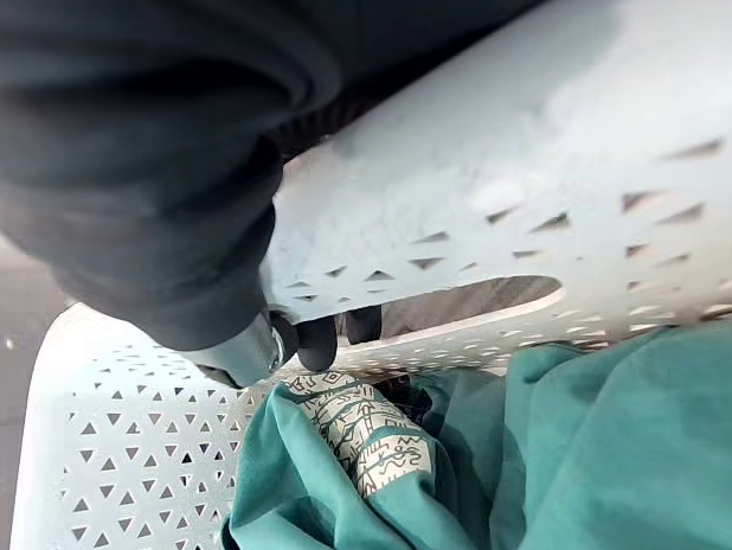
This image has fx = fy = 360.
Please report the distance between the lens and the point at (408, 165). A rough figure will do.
Close to 56 mm.
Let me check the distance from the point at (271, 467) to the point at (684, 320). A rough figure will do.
Roughly 167 mm.
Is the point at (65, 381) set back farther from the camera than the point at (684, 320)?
Yes
